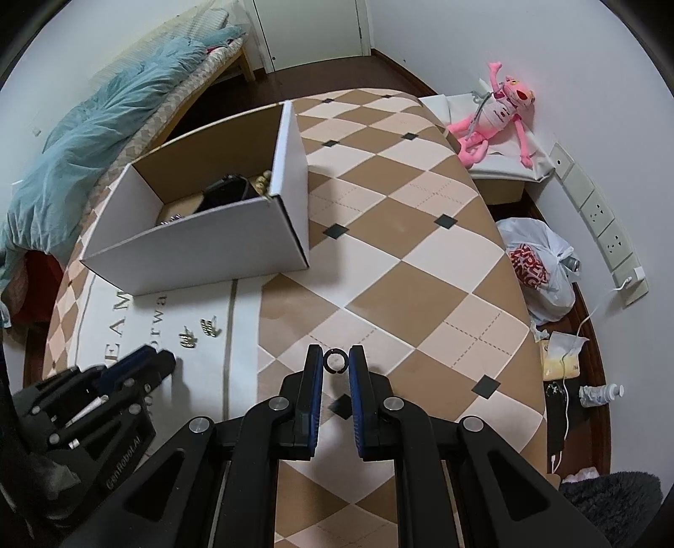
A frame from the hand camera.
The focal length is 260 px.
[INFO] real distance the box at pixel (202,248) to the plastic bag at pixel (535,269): 56.8 centimetres
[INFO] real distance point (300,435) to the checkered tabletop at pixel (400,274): 12.3 centimetres
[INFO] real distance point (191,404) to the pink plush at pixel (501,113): 86.8 centimetres
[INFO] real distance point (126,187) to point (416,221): 26.8 centimetres
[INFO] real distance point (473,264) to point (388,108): 23.4 centimetres
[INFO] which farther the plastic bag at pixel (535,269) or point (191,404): the plastic bag at pixel (535,269)
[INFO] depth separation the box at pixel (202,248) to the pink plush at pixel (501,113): 35.0 centimetres
